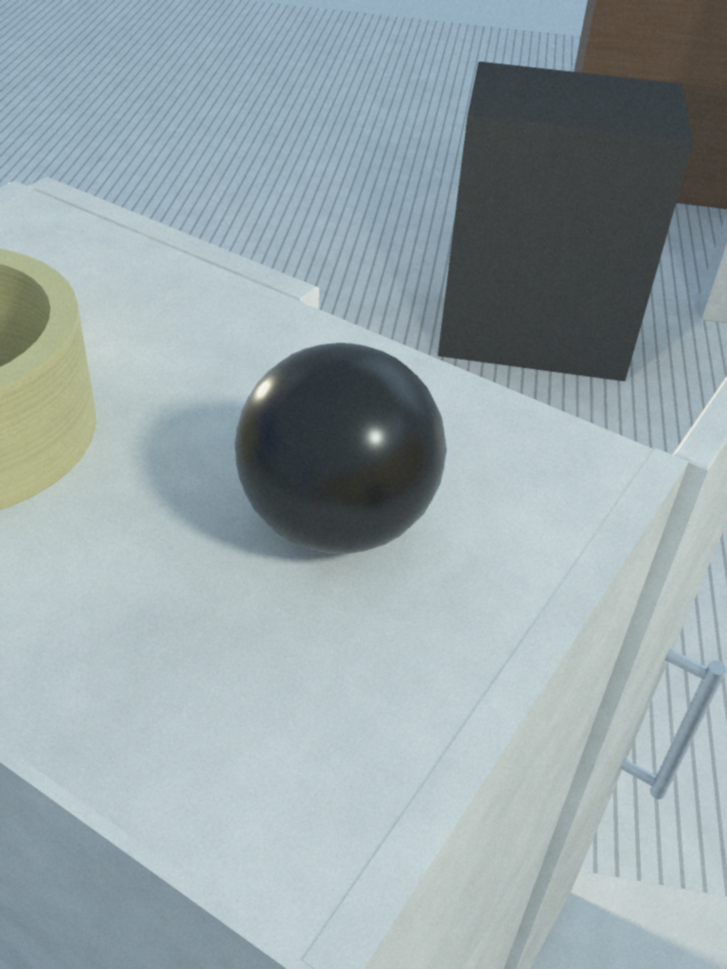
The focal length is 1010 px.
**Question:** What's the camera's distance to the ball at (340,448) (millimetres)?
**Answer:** approx. 288 mm

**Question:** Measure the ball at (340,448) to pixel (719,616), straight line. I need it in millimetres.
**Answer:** approx. 1904 mm

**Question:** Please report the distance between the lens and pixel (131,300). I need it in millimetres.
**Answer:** approx. 435 mm

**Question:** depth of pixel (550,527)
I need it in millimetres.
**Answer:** approx. 348 mm

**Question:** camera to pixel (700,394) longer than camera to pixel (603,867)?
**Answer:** yes

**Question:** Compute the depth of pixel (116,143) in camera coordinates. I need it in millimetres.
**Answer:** approx. 3414 mm

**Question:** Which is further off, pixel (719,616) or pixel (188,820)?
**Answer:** pixel (719,616)

